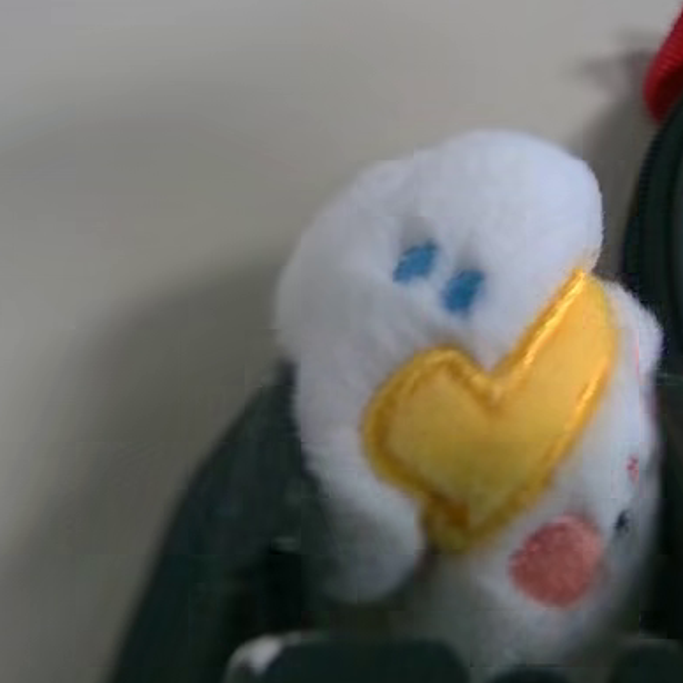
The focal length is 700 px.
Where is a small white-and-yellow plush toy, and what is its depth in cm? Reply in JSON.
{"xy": [467, 391], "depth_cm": 6.9}
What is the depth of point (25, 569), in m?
0.087
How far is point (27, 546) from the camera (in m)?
0.089
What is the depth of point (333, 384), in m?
0.074
